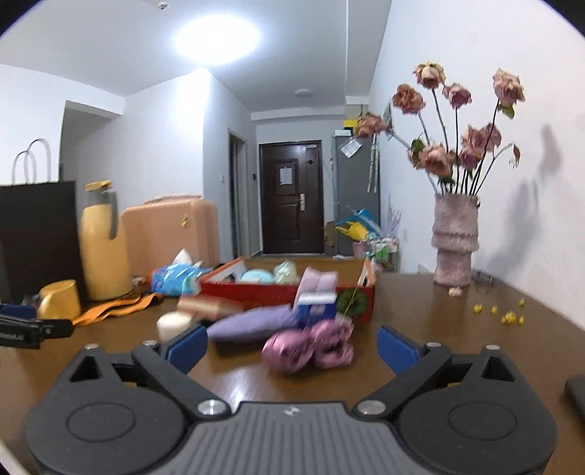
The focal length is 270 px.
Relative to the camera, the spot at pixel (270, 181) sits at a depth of 492.7 cm.
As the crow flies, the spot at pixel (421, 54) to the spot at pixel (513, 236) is 119.2 cm.
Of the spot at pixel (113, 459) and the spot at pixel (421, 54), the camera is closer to the spot at pixel (113, 459).
